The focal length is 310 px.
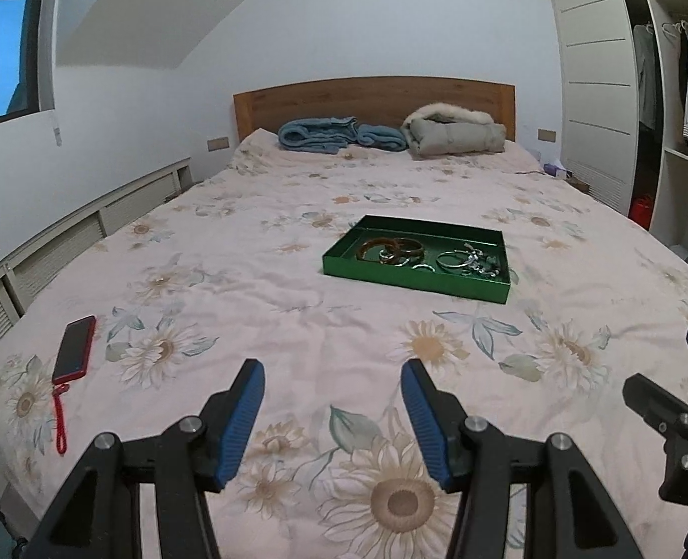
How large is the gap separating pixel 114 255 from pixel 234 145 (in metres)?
1.590

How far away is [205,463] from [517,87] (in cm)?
237.2

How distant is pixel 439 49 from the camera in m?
1.505

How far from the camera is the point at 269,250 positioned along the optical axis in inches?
24.55

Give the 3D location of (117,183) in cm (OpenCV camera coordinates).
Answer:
(-122.9, -53.0, 128.8)

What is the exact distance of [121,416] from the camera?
0.274 meters

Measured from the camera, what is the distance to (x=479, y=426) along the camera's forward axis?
0.073 m

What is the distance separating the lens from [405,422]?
0.877 ft

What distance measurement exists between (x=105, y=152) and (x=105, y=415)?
1.535 m

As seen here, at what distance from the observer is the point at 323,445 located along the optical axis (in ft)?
0.834

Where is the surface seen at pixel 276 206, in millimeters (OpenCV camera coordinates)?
(-202, -219, 894)

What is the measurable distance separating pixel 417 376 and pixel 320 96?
2000 mm

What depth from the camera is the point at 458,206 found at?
2.567 feet

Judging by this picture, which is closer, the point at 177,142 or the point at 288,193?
the point at 288,193

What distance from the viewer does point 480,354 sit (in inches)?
13.13

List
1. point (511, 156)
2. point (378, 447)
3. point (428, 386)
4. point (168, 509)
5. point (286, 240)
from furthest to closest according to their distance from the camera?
1. point (511, 156)
2. point (286, 240)
3. point (378, 447)
4. point (428, 386)
5. point (168, 509)

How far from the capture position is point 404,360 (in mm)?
337

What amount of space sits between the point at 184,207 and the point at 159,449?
1.090 meters

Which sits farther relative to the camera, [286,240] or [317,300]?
[286,240]

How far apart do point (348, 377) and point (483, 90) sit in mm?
2046

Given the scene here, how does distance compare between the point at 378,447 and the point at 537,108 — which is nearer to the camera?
the point at 378,447

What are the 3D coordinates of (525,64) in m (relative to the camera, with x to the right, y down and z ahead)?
(1.267, -1.485, 1.460)

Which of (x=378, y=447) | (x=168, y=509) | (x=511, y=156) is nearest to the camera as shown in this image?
(x=168, y=509)
